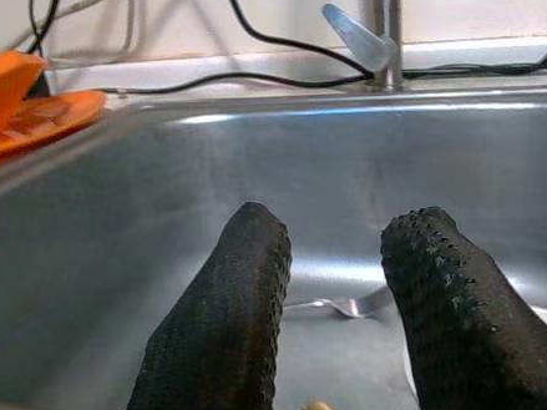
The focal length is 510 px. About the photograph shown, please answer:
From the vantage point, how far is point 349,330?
0.443 metres

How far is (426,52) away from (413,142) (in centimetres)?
12.7

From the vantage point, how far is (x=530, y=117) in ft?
1.316

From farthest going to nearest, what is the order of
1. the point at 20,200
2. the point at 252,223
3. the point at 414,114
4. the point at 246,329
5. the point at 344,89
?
1. the point at 344,89
2. the point at 414,114
3. the point at 20,200
4. the point at 252,223
5. the point at 246,329

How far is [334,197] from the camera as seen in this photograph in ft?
1.553

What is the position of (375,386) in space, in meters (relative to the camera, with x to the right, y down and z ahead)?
(0.080, 0.141, 0.386)

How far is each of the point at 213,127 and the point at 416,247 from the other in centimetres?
40.5

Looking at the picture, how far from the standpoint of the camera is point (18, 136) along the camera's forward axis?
43.5 cm

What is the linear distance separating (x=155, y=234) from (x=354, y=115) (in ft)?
0.707

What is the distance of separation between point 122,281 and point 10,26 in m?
0.391

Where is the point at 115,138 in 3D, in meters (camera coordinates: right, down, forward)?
(-0.139, -0.058, 0.447)

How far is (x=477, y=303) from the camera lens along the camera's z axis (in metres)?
0.066

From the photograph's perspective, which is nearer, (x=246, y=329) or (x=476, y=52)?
(x=246, y=329)

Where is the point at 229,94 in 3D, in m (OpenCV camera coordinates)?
(-0.047, -0.120, 0.540)

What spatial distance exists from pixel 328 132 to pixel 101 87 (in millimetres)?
309

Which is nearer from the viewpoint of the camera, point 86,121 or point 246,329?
point 246,329

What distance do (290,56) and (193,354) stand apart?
516 millimetres

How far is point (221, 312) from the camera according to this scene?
67 mm

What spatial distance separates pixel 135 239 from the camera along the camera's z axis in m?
0.459

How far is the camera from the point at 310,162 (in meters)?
0.468

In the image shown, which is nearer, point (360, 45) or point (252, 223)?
point (252, 223)

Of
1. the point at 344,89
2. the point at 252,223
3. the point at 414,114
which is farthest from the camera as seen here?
the point at 344,89

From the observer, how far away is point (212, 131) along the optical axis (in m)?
0.476
